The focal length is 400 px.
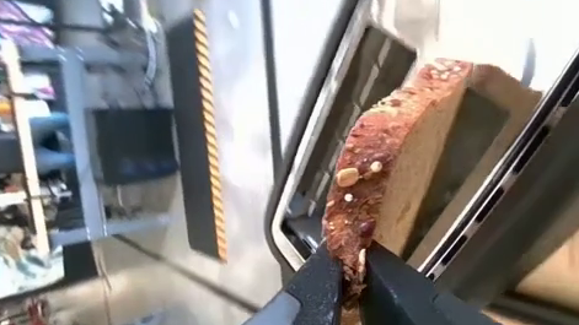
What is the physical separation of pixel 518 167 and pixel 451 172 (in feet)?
0.08

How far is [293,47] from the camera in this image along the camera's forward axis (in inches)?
69.10

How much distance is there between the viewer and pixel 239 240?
2328 mm

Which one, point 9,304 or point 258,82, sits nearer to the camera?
point 258,82

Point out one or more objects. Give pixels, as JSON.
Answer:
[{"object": "toast slice", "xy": [406, 161]}]

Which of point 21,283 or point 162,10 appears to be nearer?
point 162,10

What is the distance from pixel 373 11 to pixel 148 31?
3.00 m

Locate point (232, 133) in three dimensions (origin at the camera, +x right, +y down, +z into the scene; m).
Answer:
(-0.307, -0.159, 2.219)

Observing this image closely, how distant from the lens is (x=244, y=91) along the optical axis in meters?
2.09

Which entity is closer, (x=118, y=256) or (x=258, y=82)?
(x=258, y=82)

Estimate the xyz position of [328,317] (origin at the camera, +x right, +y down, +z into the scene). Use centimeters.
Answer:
(0.6, 2.5, 6.3)

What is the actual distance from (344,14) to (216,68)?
2.17 m

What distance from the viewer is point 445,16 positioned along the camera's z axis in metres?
0.15

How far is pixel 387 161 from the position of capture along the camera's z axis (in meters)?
0.09

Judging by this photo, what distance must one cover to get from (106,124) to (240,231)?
112.6cm

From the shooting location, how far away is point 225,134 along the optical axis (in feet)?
7.50

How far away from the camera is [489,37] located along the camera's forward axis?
0.445ft

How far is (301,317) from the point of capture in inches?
2.46
